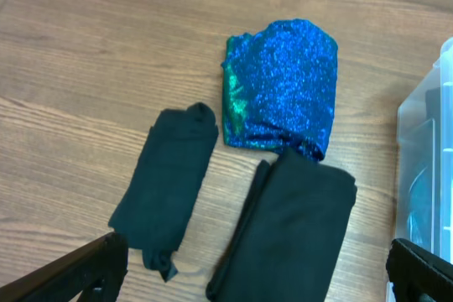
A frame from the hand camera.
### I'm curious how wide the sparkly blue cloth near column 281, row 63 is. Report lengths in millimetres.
158 millimetres

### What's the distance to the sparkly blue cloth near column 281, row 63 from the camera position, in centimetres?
37.4 centimetres

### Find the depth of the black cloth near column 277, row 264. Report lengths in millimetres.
316 millimetres

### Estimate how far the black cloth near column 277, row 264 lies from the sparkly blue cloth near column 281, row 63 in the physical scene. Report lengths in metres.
0.260 metres

